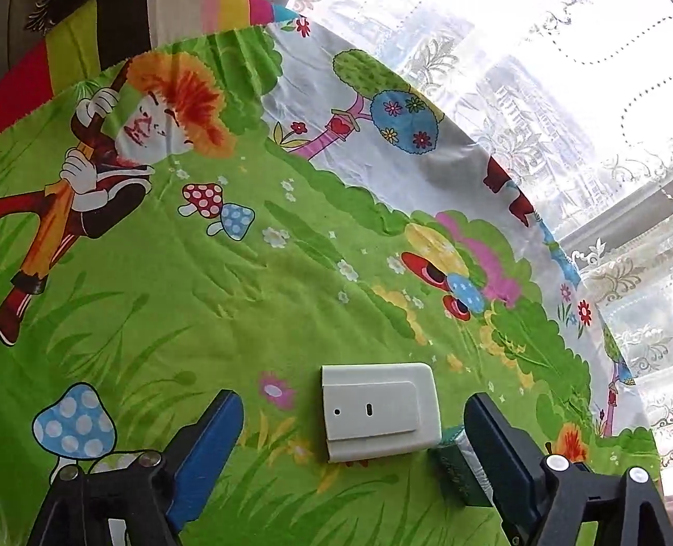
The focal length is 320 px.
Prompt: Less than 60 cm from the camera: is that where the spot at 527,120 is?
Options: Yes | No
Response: Yes

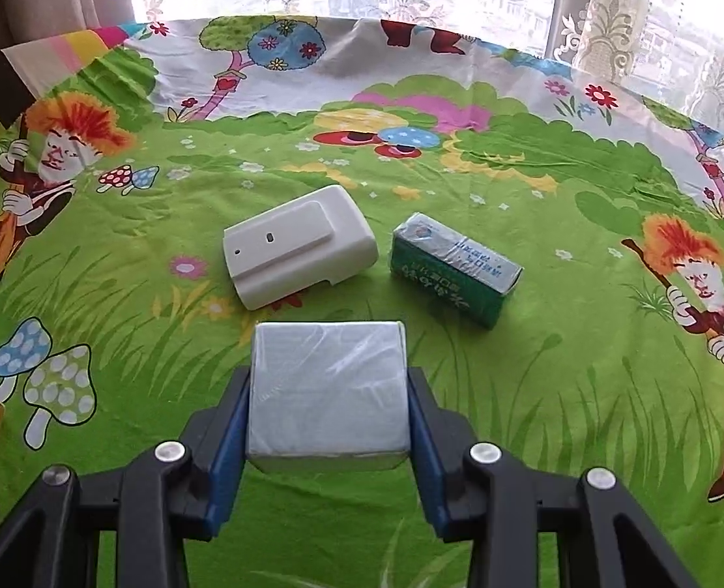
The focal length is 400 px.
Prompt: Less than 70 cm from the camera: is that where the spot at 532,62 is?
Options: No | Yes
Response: Yes

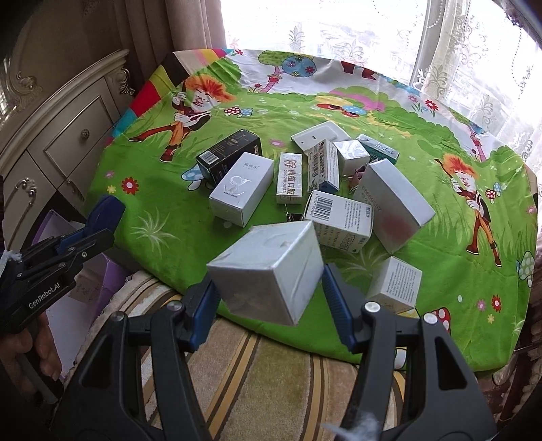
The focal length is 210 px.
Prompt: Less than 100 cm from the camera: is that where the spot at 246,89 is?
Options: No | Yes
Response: Yes

